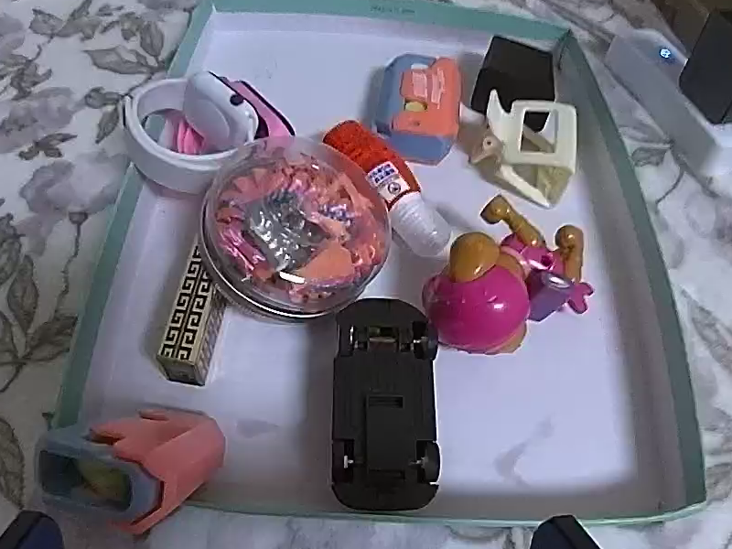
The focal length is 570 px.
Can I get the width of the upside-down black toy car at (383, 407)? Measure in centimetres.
About 3.3 cm, judging by the image.
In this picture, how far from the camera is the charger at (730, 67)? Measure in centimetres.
I'd estimate 21.1 cm.
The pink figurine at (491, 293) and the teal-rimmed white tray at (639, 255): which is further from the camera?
The farther one is the teal-rimmed white tray.
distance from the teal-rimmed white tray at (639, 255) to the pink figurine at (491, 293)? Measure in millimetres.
Best guess: 98 mm.
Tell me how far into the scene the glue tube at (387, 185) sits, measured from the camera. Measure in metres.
It's 0.226 m away.
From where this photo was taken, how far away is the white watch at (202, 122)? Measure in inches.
About 9.1 in.
